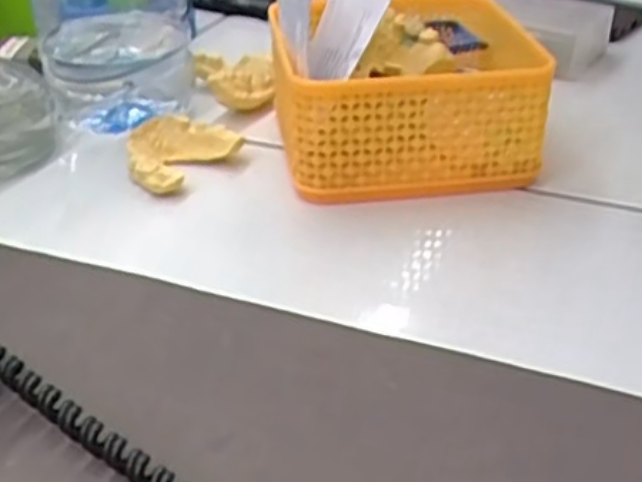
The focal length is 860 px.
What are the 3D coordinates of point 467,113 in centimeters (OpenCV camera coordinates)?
(6.9, -6.1, 40.3)

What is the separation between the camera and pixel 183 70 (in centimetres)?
51.1

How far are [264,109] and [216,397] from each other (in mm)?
254

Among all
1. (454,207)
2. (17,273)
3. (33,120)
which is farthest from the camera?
(33,120)

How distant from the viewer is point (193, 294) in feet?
1.18

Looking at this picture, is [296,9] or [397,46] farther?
[397,46]

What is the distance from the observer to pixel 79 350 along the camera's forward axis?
0.33 metres

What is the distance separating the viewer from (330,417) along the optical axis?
0.29 m

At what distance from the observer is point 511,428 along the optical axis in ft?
0.94

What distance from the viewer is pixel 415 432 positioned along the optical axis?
28.6cm

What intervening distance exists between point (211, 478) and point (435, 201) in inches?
7.92

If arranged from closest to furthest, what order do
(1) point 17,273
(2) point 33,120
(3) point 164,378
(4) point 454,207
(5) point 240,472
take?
(5) point 240,472 < (3) point 164,378 < (1) point 17,273 < (4) point 454,207 < (2) point 33,120

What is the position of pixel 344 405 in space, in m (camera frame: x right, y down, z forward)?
(0.008, 0.057, 0.296)

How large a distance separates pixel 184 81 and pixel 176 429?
283 millimetres

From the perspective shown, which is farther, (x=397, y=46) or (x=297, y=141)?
(x=397, y=46)

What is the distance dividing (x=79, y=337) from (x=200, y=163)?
0.15m

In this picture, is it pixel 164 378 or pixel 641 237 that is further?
pixel 641 237

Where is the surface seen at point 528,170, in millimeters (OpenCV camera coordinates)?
(104, -35, 426)

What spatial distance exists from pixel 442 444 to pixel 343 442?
0.03m

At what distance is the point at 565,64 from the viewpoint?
1.766ft

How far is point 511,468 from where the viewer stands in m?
0.27

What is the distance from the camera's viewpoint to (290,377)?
307 mm

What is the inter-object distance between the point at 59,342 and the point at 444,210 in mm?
193
